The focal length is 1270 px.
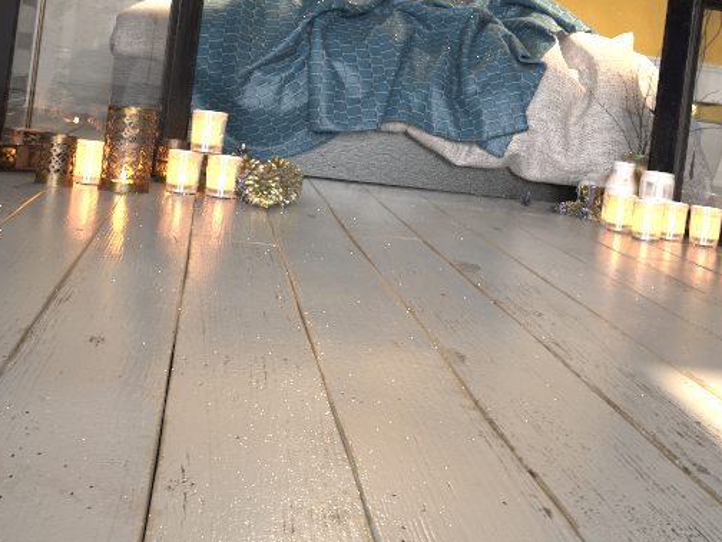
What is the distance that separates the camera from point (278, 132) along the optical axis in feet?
12.2

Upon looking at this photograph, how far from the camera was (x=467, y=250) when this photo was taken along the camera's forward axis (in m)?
2.56

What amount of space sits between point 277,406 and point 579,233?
6.69ft

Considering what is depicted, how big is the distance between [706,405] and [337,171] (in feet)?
8.12

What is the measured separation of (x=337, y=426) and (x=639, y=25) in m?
5.22

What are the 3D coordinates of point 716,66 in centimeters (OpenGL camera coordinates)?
(95, 54, -331)

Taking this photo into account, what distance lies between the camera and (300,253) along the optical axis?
2.24 metres

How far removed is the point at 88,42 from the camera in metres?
2.98

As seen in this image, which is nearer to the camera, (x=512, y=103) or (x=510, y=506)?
(x=510, y=506)

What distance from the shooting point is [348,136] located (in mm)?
3831

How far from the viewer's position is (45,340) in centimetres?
140

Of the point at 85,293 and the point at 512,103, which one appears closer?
the point at 85,293

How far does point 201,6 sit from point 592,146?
1.26 m

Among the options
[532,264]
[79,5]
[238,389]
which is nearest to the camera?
[238,389]

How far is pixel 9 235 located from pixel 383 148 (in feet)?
6.30

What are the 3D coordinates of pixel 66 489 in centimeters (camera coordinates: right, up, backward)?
(-21, -15, -96)

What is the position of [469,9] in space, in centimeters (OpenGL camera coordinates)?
(34, 81, -387)

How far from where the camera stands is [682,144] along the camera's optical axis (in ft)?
11.1

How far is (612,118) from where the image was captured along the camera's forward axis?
3775mm

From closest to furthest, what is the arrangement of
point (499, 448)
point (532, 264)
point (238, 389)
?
point (499, 448) < point (238, 389) < point (532, 264)

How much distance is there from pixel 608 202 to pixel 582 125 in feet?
1.82

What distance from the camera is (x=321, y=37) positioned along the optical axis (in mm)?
3666
